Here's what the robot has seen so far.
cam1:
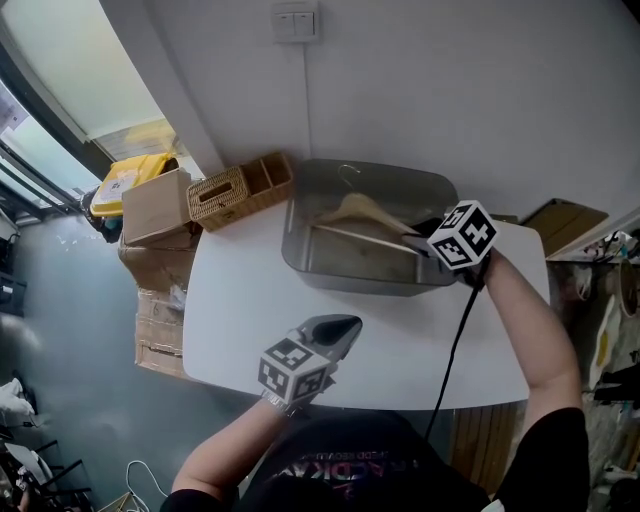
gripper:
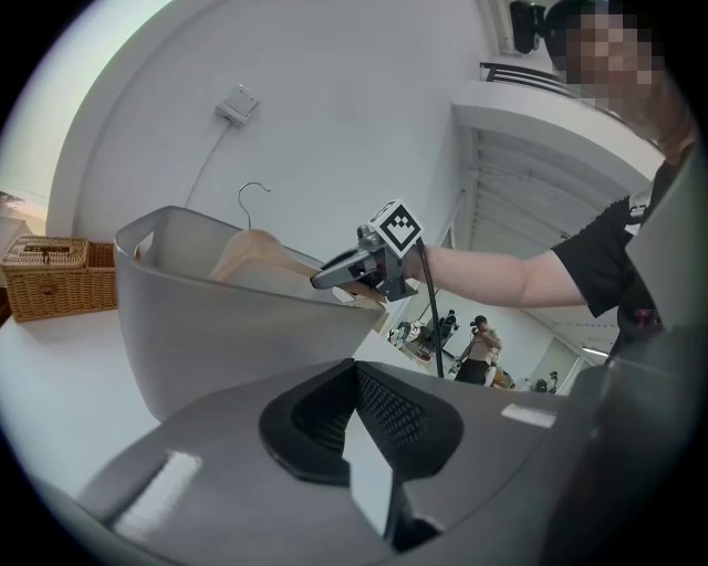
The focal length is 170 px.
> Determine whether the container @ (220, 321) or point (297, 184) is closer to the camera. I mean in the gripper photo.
It looks like the container @ (220, 321) is nearer.
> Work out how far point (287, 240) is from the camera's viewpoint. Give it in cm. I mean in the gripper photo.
Looks like 53.5 cm.
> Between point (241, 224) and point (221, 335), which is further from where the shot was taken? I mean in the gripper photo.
Point (241, 224) is the more distant one.
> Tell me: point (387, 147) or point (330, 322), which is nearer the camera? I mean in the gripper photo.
I'd say point (330, 322).
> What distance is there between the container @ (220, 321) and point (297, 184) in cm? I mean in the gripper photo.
That's roughly 48.8 cm.
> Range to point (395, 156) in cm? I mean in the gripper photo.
The camera is 68.8 cm from point (395, 156).
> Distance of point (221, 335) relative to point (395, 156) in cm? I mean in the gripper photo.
Around 92.2 cm, point to point.
